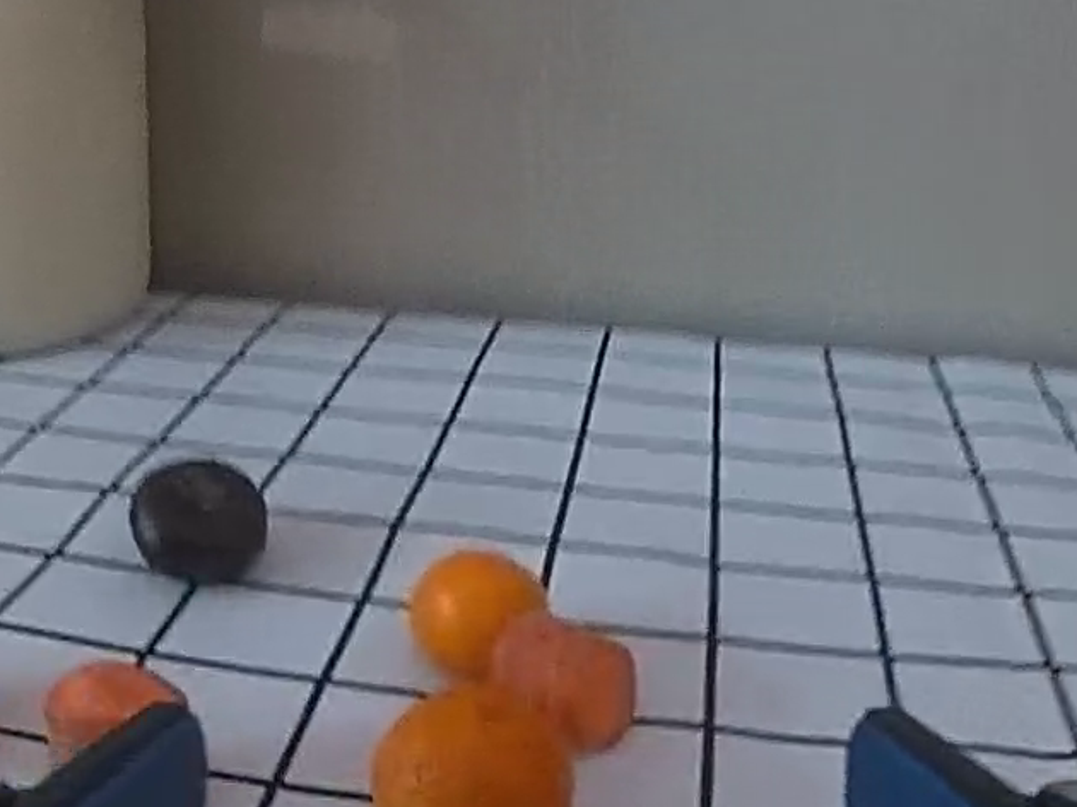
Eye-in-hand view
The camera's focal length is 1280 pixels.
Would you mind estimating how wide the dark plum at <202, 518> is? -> 3.9 cm.
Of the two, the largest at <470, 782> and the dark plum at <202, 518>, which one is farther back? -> The dark plum.
